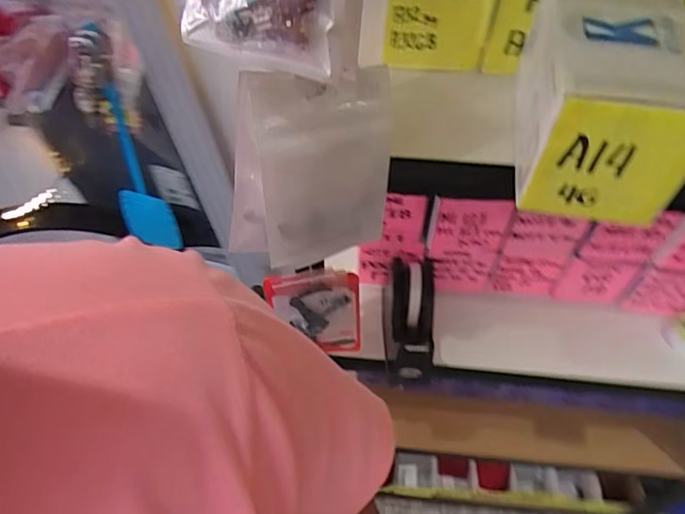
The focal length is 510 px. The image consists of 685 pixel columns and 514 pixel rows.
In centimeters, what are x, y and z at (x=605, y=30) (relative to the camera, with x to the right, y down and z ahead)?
(17.8, -15.2, 36.2)

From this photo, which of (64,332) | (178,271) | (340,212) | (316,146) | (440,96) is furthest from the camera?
(440,96)

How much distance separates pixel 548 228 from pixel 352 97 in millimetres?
384

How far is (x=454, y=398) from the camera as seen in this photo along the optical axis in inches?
40.24

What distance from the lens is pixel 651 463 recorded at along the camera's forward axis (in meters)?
0.956

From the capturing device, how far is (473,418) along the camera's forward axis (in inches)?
39.46

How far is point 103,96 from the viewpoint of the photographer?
794 mm

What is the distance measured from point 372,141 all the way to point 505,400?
2.572ft

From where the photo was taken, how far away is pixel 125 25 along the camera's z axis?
0.752m

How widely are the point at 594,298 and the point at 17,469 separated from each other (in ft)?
2.567

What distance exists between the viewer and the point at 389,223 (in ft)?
2.168

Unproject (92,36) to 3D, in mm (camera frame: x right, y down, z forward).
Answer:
(-349, -304, 733)

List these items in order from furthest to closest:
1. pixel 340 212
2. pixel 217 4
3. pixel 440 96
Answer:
pixel 440 96
pixel 340 212
pixel 217 4

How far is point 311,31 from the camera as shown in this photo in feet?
0.978

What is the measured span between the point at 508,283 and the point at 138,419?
0.691 metres

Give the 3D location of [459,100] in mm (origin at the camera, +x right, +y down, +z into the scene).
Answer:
(105, -140, 476)

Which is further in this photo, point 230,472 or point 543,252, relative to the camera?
point 543,252

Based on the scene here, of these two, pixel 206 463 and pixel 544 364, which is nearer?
pixel 206 463

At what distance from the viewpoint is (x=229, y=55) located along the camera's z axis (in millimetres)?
321

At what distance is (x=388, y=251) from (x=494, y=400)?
0.491 m

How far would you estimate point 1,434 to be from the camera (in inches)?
4.82

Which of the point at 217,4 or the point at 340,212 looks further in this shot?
the point at 340,212

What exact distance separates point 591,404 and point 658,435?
5.32 inches
